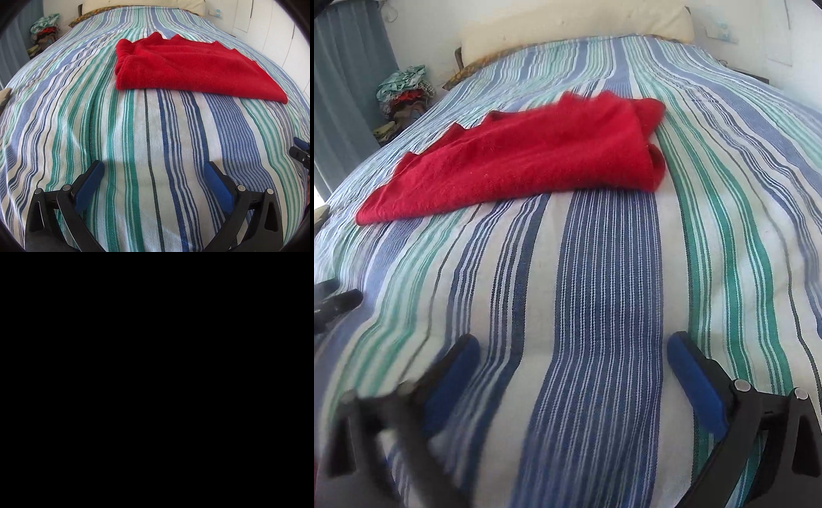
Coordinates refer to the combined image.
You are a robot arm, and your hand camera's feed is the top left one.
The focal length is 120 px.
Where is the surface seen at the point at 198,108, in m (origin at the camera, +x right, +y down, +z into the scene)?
(0.047, -0.020, 0.119)

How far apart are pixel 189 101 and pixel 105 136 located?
9.3 centimetres

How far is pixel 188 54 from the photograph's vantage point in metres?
0.16

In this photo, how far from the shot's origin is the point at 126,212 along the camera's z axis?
69 mm

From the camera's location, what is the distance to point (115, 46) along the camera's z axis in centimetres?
23.6

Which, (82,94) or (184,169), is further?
(82,94)

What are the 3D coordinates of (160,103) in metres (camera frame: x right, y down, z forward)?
(0.007, -0.024, 0.120)

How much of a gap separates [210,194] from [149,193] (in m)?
0.05

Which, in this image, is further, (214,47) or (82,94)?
(214,47)

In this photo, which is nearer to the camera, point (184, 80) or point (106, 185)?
point (106, 185)

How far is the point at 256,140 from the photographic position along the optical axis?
0.10 metres

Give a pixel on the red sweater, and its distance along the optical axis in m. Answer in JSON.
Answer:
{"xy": [190, 67], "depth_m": 0.150}

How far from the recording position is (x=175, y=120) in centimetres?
10.9

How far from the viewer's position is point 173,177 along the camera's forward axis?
8.3cm

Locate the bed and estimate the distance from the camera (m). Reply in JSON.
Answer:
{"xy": [58, 124], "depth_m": 0.104}

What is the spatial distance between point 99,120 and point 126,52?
0.14 metres

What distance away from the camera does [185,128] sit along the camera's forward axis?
0.343 ft

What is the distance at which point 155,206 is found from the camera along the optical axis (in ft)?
0.23

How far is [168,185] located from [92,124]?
0.09 m
